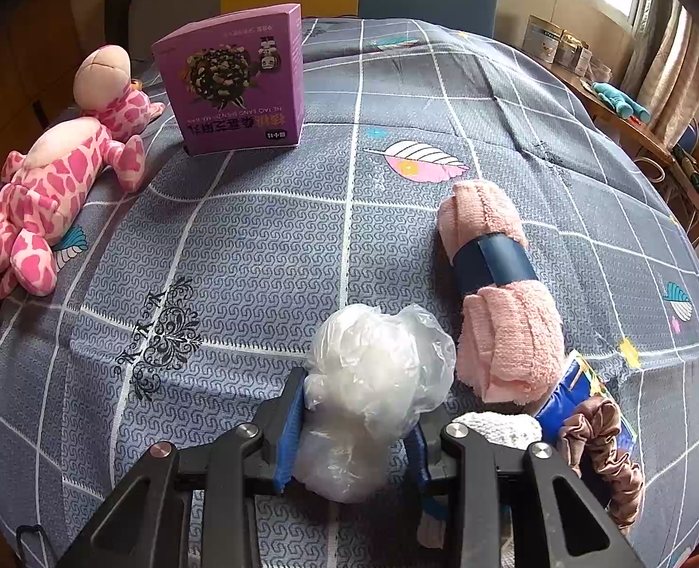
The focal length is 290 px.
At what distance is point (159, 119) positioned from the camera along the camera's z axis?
26.4 cm

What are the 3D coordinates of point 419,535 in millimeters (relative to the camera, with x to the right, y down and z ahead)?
(28, 99, 81)

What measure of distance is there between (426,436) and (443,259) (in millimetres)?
114

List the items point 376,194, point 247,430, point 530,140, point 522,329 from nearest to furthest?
point 247,430, point 522,329, point 376,194, point 530,140

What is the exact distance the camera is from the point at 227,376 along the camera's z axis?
0.124m

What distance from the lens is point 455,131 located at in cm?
24.6

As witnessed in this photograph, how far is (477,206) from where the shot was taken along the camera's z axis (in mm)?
142

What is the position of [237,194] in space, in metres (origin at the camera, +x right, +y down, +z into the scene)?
(-0.079, -0.064, 0.189)

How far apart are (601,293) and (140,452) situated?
0.301m

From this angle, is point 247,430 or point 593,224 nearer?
point 247,430

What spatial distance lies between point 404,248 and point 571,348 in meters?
0.121

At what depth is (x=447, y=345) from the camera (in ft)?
0.312

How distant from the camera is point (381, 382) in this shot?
0.279 ft

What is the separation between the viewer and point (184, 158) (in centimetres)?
20.9

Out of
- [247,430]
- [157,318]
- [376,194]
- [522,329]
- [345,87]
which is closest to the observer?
[247,430]

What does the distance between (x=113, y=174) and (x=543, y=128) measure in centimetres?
48.2

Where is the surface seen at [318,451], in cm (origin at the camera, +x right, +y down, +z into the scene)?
(-1.1, 5.7, 8.8)

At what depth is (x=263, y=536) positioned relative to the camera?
0.278 feet

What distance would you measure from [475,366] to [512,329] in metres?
0.023

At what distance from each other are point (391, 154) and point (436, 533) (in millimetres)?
241

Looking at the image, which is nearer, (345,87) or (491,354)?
(491,354)

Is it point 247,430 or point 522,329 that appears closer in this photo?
point 247,430

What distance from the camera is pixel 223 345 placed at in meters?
0.133
